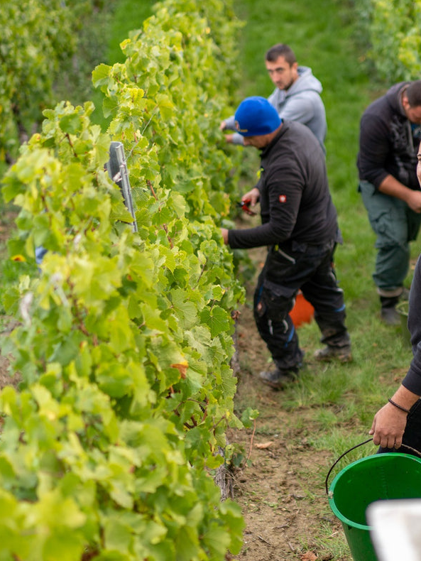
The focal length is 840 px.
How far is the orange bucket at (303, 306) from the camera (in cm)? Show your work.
Edges: (295, 298), (313, 319)
Physical span ≈ 20.4 cm
Span in the image = √((313 - 295)² + (319 - 298)²) = 28 px
Distance from the camera = focal length × physical span / span in the image = 840 × 20.4 / 28 = 612.0 cm
